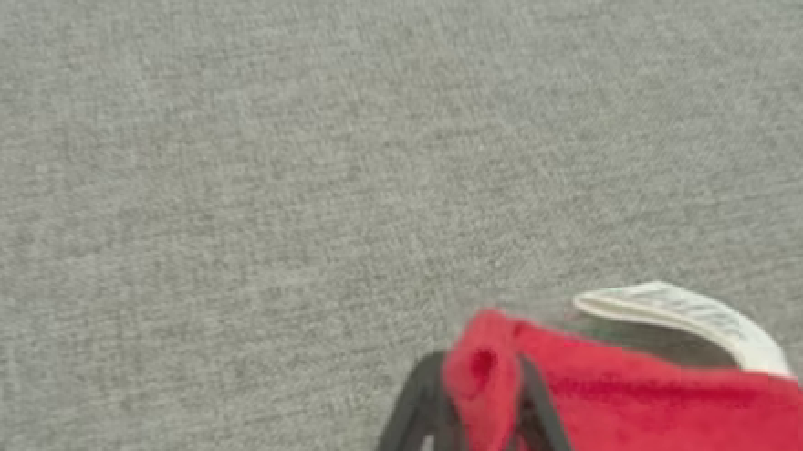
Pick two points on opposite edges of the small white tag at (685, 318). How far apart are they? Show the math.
Actual span ≈ 3.0 cm
Endpoints: (604, 290), (783, 352)
Span in pixels = √((783 - 604)² + (352 - 290)²) = 189 px
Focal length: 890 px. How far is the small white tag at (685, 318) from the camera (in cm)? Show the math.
Depth = focal length × actual span / span in pixels = 890 × 3.0 / 189 = 14.1 cm
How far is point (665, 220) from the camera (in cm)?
15.6
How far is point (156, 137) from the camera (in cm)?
16.4
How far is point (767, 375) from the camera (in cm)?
13.7
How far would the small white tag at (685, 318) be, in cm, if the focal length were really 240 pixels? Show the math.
Depth = focal length × actual span / span in pixels = 240 × 3.0 / 189 = 3.8 cm
